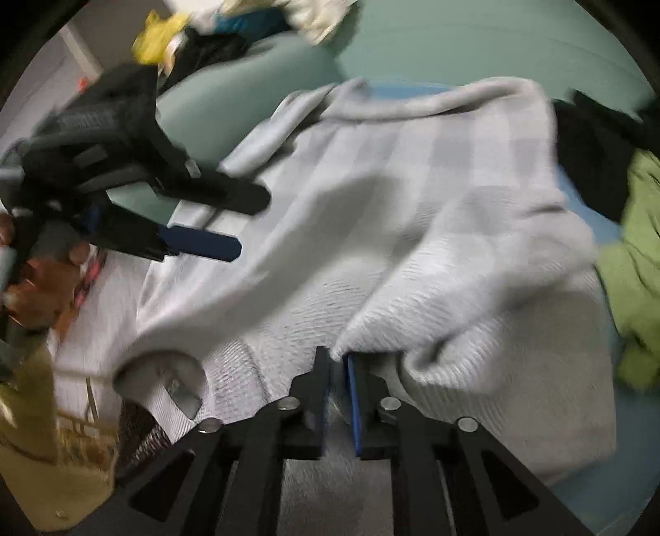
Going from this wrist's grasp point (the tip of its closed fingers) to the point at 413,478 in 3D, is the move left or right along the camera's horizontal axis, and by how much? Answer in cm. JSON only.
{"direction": "right", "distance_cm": 2.0}

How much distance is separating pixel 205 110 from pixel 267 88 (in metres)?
0.147

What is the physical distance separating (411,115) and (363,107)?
7.4cm

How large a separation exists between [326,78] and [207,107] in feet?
0.971

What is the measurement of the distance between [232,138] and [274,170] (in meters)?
0.202

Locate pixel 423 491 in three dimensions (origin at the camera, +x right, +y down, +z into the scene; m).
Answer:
(0.023, 0.050, 0.042)

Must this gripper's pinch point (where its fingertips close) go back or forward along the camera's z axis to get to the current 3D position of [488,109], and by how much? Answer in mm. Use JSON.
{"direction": "forward", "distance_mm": 112}

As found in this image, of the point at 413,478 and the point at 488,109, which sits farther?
the point at 488,109

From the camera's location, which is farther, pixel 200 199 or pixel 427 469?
pixel 200 199

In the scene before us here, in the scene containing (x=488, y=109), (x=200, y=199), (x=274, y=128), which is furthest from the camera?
(x=274, y=128)

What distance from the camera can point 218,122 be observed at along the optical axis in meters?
0.391

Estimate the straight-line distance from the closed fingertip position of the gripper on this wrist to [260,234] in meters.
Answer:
0.169

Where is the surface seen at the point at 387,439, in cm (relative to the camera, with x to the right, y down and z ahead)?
(1.9, 5.0, 6.9)

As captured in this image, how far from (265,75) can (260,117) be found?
107mm

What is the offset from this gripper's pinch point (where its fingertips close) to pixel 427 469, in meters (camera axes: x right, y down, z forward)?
(0.025, 0.012, -0.080)

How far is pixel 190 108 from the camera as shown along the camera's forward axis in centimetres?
34.2

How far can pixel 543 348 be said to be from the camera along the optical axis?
0.341 ft

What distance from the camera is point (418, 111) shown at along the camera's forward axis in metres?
0.286

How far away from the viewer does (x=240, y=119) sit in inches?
16.33

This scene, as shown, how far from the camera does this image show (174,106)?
0.326 metres

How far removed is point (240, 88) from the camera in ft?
1.247

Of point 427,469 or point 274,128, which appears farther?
point 274,128

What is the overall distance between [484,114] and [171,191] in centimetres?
38.1

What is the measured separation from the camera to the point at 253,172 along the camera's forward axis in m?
0.358

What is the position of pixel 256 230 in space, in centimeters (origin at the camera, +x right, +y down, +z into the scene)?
(-7.8, -5.8, 26.3)

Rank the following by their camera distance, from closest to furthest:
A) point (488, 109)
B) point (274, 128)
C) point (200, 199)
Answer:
point (200, 199) → point (488, 109) → point (274, 128)

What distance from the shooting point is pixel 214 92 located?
1.166ft
